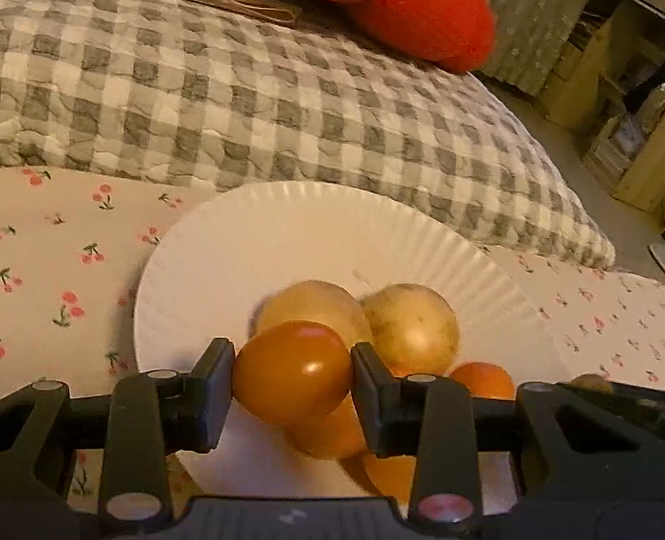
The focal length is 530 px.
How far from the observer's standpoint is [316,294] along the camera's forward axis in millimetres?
219

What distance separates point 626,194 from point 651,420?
195.0cm

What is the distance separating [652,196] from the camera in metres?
1.801

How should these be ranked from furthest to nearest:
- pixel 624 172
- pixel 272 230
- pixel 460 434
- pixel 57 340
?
1. pixel 624 172
2. pixel 272 230
3. pixel 57 340
4. pixel 460 434

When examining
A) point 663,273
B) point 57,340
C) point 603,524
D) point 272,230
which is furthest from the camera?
point 663,273

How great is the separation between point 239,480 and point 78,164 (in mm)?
205

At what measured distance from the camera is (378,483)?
0.186m

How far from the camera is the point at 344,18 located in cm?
44.8

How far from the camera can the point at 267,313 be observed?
0.715 feet

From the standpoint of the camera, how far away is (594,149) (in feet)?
6.193

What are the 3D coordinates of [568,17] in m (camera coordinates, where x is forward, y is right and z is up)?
(1.915, 1.034, 1.050)

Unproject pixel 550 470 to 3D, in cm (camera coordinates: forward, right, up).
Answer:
(6.8, 3.2, -2.9)

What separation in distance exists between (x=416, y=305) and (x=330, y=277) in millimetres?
53

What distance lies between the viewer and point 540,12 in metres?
1.910

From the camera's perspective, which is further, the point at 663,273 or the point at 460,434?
the point at 663,273

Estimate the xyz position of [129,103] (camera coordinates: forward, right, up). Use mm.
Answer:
(268, -112, 92)

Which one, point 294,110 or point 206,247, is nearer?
point 206,247

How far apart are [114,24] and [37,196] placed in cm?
11.9

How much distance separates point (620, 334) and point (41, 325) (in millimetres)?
427

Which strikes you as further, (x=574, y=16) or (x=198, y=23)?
(x=574, y=16)

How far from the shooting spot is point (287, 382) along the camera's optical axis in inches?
5.41

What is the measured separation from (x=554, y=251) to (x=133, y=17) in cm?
37.7

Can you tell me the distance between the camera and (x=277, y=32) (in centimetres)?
37.5
